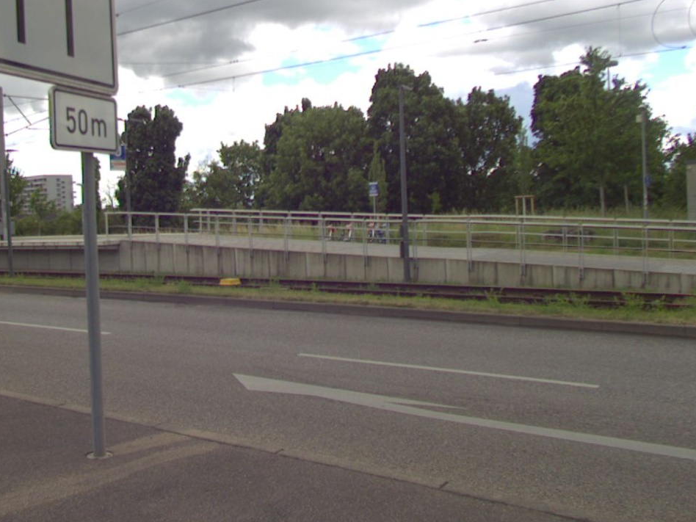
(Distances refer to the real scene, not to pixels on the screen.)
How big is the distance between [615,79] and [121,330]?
89.9 ft

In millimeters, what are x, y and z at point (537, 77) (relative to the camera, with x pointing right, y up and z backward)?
(11178, 10771, -46052)

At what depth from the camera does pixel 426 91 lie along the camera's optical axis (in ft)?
153

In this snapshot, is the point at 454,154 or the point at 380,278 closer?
the point at 380,278

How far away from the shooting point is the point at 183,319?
11125mm

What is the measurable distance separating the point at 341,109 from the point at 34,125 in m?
21.8

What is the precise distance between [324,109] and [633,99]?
22.4 metres

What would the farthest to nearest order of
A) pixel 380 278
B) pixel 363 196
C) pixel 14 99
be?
pixel 363 196 → pixel 14 99 → pixel 380 278

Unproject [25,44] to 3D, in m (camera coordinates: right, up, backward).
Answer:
(-1.61, 1.05, -3.41)

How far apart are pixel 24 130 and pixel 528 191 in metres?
23.9

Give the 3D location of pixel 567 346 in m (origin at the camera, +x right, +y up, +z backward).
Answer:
(2.39, -0.91, -8.82)

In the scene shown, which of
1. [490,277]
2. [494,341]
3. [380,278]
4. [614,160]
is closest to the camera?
[494,341]

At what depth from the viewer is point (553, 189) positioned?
4151 cm

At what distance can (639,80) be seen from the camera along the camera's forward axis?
3162 cm

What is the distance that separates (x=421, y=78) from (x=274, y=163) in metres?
11.0

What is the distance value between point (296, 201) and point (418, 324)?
34433mm

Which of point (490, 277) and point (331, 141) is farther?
point (331, 141)

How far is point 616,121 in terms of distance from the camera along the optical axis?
110 feet

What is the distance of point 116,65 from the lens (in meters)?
4.11

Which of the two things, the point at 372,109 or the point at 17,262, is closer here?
the point at 17,262

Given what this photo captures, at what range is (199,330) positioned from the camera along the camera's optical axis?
1001 centimetres

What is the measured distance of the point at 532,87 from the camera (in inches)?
1830

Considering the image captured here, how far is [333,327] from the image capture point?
34.4 feet
